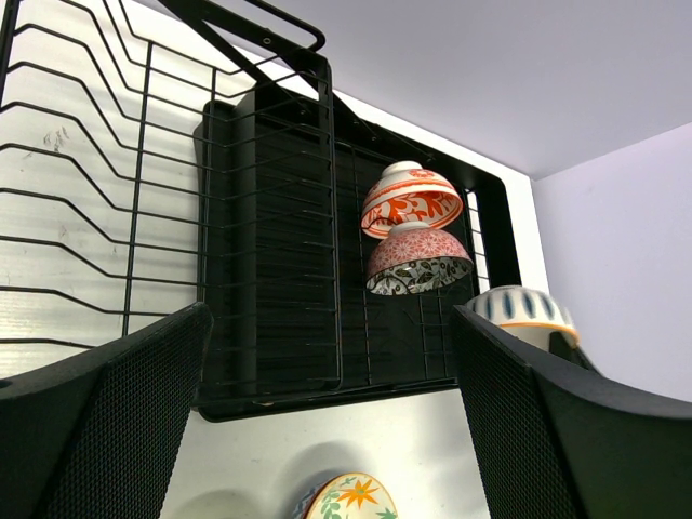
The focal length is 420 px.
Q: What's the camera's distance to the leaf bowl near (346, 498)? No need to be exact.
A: 42 cm
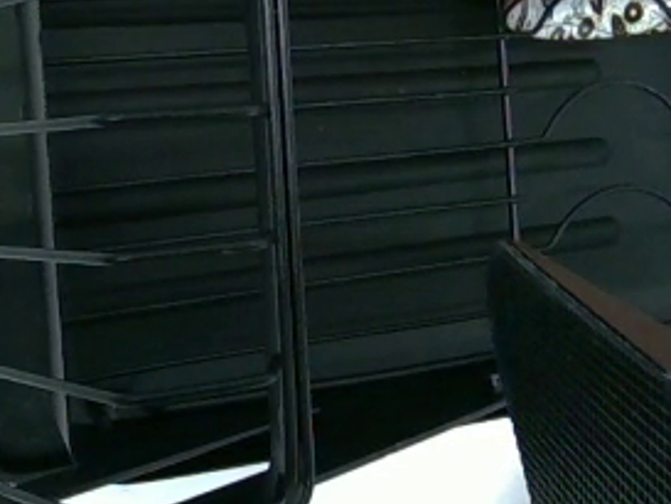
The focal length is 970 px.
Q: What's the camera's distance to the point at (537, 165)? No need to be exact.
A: 36 cm
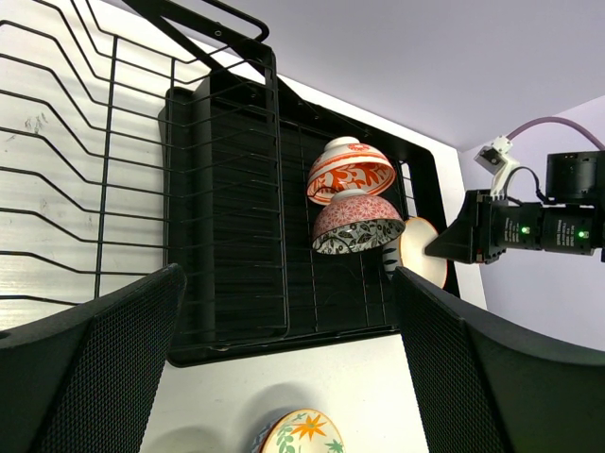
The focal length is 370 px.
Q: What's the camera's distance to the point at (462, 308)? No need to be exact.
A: 10 cm
